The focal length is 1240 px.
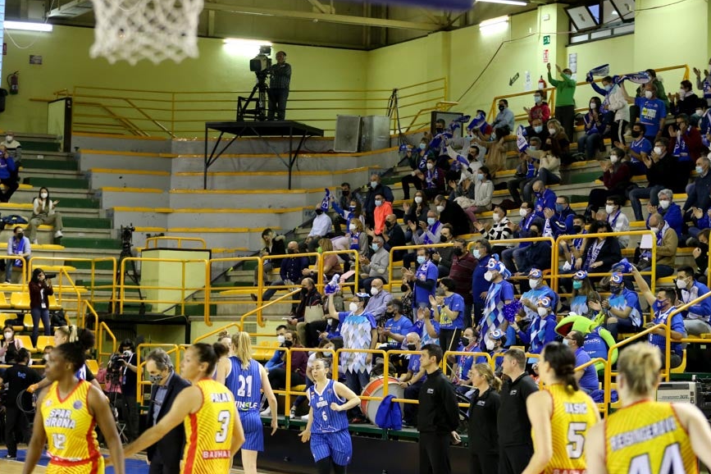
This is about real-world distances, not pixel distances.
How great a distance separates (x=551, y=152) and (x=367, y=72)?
14.6 meters

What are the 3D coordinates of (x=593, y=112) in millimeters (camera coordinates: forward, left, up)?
(23587, -4521, 2362)

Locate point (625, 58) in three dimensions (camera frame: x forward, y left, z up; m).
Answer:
(28.74, -6.25, 4.13)

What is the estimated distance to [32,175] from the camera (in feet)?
105

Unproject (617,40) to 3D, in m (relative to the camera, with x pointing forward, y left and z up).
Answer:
(29.00, -6.11, 4.59)

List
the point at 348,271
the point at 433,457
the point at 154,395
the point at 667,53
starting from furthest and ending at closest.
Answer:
the point at 667,53 > the point at 348,271 > the point at 154,395 > the point at 433,457

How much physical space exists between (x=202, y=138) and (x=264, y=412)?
1687cm

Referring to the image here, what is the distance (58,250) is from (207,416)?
21175 millimetres

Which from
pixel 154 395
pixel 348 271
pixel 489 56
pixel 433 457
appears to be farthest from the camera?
pixel 489 56

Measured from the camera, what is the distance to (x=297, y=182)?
32575mm

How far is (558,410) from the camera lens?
24.7ft

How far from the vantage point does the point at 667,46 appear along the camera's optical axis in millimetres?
27301

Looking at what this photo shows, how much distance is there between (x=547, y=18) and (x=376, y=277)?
11492mm

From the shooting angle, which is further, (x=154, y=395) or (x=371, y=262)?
(x=371, y=262)

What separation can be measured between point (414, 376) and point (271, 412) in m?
4.12

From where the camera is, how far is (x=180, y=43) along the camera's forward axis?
21.2 ft

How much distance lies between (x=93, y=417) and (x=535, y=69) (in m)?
24.1

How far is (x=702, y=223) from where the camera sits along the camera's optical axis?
17.6 metres

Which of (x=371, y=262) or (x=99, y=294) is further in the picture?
(x=99, y=294)

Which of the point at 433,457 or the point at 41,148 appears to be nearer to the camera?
the point at 433,457

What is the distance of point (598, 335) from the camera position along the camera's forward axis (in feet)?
47.8

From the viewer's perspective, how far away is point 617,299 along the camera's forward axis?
1565 centimetres

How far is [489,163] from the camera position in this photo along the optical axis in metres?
24.9
